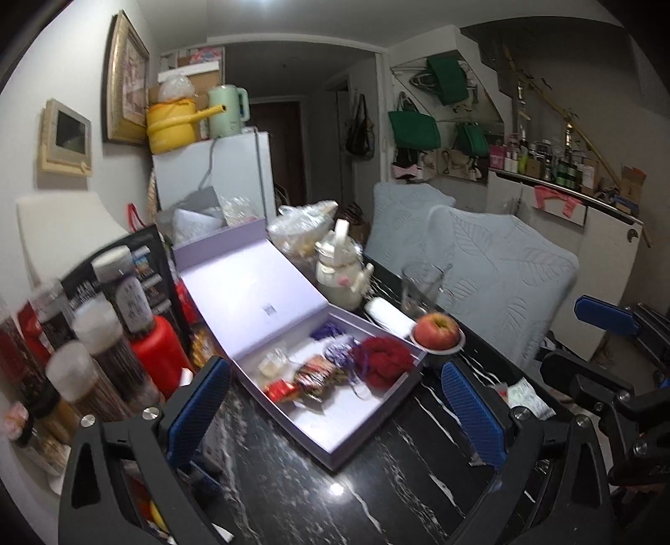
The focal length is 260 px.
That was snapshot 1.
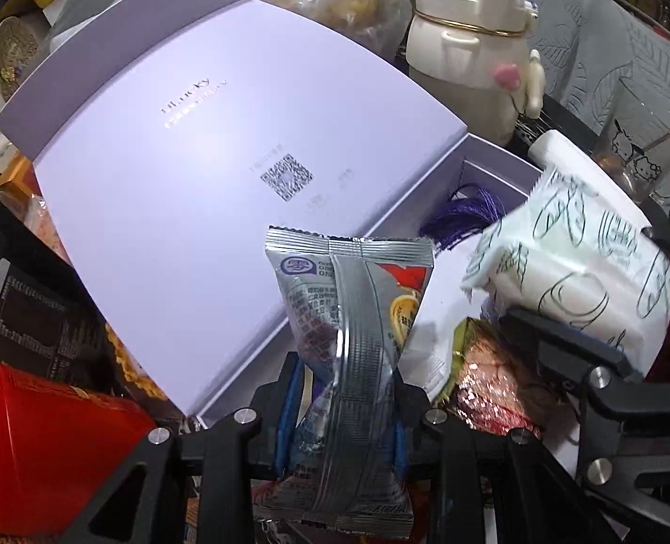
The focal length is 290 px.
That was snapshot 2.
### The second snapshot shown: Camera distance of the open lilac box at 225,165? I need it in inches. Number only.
5.1

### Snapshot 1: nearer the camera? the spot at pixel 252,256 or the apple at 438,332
apple at 438,332

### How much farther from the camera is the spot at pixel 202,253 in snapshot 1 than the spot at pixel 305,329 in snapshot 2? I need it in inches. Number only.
15.6

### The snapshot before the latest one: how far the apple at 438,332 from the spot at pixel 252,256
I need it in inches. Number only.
15.9

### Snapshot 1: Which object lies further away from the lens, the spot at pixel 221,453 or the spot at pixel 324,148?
spot at pixel 324,148

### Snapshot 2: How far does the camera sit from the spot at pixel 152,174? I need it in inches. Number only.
4.9

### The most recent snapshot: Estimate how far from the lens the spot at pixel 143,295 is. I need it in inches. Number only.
4.5

